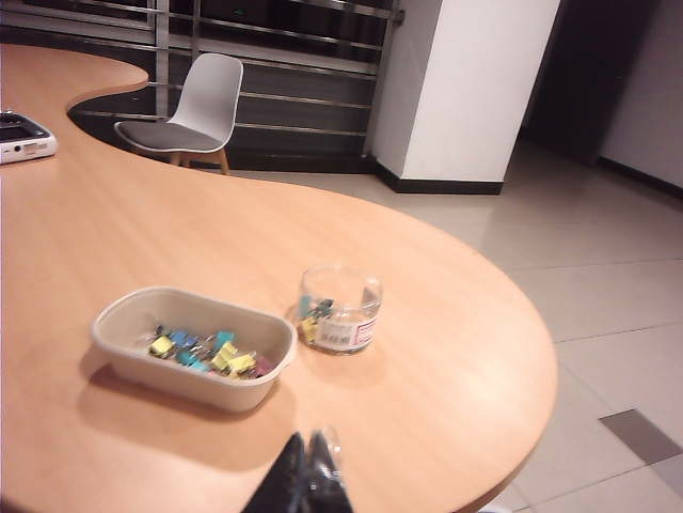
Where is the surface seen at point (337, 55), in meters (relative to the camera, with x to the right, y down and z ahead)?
(-0.068, -1.376, 3.355)

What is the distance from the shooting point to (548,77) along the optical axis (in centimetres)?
540.6

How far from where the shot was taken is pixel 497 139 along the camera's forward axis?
11.584ft

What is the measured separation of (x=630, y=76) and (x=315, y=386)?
5.413 metres

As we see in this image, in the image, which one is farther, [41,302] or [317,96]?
[317,96]

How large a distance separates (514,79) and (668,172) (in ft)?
7.212

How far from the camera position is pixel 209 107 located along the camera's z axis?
88.47 inches

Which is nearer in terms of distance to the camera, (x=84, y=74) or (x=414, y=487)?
(x=414, y=487)

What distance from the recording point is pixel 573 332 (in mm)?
2069

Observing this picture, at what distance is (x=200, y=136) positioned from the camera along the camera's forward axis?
2.238 metres

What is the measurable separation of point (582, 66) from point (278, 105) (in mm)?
3482

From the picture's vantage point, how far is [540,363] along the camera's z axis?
0.587 m

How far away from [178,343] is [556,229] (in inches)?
122.38

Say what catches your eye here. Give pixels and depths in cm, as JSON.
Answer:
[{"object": "tabletop", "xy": [426, 278], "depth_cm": 74.5}, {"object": "jar", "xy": [340, 309], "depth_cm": 52.4}, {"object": "tray", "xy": [193, 348], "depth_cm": 50.2}]

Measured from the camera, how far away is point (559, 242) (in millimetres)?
2996

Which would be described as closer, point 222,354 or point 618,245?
point 222,354

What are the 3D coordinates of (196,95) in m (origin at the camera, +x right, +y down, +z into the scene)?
(-0.705, -0.745, 2.280)

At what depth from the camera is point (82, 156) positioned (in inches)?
38.34
